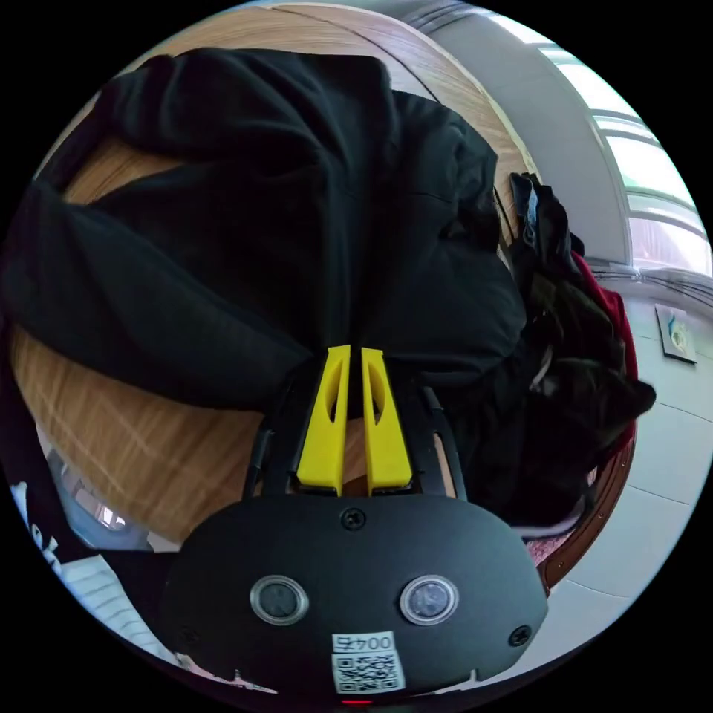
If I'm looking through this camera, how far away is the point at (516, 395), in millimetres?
298mm
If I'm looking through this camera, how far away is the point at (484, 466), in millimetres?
218mm
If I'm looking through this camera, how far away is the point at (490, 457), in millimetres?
223mm
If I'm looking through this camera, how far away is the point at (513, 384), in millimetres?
296mm
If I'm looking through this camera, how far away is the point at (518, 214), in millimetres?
324mm
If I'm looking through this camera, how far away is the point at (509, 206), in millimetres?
304mm
